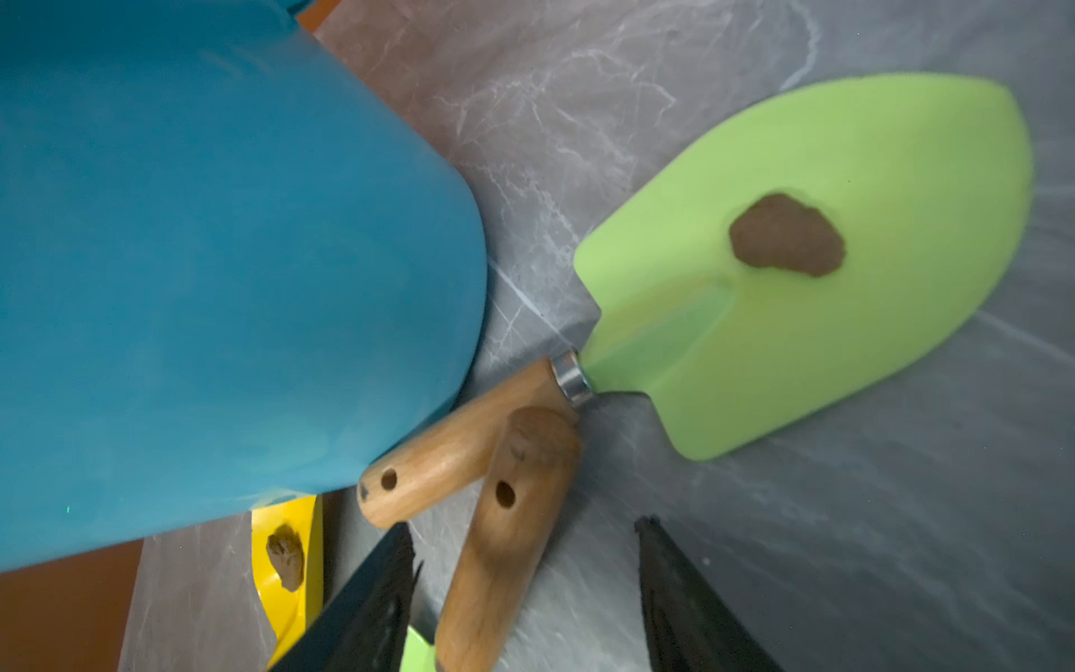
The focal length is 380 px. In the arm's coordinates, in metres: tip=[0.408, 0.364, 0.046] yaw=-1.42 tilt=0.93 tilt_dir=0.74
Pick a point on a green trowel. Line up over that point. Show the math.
Green trowel: pixel (420, 651)
Going straight down, the gripper lands at: (538, 539)
Error right in the image ≈ -0.068 m
Error up in the image ≈ -0.049 m
Image right, in the arm's axes = (cos(yaw), sin(yaw)) = (cos(-1.42), sin(-1.42)) = (0.150, -0.989)
Image up, in the arm's axes = (-sin(yaw), cos(yaw)) = (0.989, 0.150)
Move = error right × image right + error up × image up = -0.068 × (0.150, -0.989) + (-0.049) × (0.989, 0.150) = (-0.059, 0.060) m
Target = tip + move = (0.408, 0.364) + (-0.059, 0.060) = (0.349, 0.424) m
Distance to move = √((-0.059)² + 0.060²) = 0.084 m
Already lined up (within 0.02 m)? 0.084 ≥ 0.02, so no
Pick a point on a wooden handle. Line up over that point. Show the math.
Wooden handle: pixel (494, 524)
Going straight down, the gripper lands at: (538, 539)
Error right in the image ≈ -0.009 m
Error up in the image ≈ 0.003 m
Image right, in the arm's axes = (cos(yaw), sin(yaw)) = (cos(-1.42), sin(-1.42)) = (0.150, -0.989)
Image up, in the arm's axes = (-sin(yaw), cos(yaw)) = (0.989, 0.150)
Move = error right × image right + error up × image up = -0.009 × (0.150, -0.989) + 0.003 × (0.989, 0.150) = (0.002, 0.009) m
Target = tip + move = (0.408, 0.364) + (0.002, 0.009) = (0.410, 0.373) m
Distance to move = √(0.002² + 0.009²) = 0.009 m
Already lined up (within 0.02 m)? 0.009 < 0.02, so yes
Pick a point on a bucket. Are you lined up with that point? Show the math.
Bucket: pixel (203, 262)
Going straight down, the gripper lands at: (538, 539)
Error right in the image ≈ -0.032 m
Error up in the image ≈ 0.054 m
Image right, in the arm's axes = (cos(yaw), sin(yaw)) = (cos(-1.42), sin(-1.42)) = (0.150, -0.989)
Image up, in the arm's axes = (-sin(yaw), cos(yaw)) = (0.989, 0.150)
Move = error right × image right + error up × image up = -0.032 × (0.150, -0.989) + 0.054 × (0.989, 0.150) = (0.049, 0.040) m
Target = tip + move = (0.408, 0.364) + (0.049, 0.040) = (0.457, 0.404) m
Distance to move = √(0.049² + 0.040²) = 0.063 m
Lined up (within 0.02 m)? 0.063 ≥ 0.02, so no
